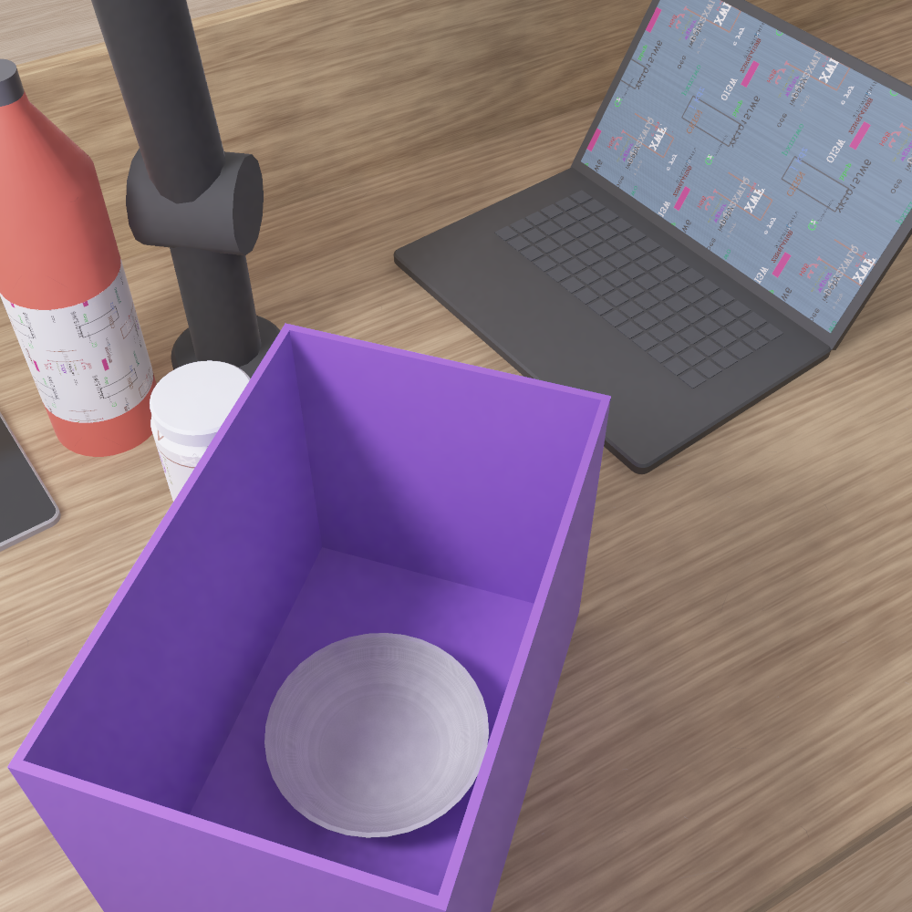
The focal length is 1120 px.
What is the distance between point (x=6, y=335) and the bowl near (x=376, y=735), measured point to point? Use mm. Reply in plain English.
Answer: The distance of point (x=6, y=335) from the bowl near (x=376, y=735) is about 521 mm.
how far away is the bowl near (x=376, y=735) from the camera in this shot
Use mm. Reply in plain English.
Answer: The camera is separated from the bowl near (x=376, y=735) by 728 mm.
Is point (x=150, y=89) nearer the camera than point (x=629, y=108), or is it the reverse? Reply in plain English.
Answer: When point (x=150, y=89) and point (x=629, y=108) are compared by distance to the camera, the closer is point (x=150, y=89).
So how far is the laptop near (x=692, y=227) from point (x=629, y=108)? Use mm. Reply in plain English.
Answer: The actual distance between the laptop near (x=692, y=227) and point (x=629, y=108) is close to 140 mm.
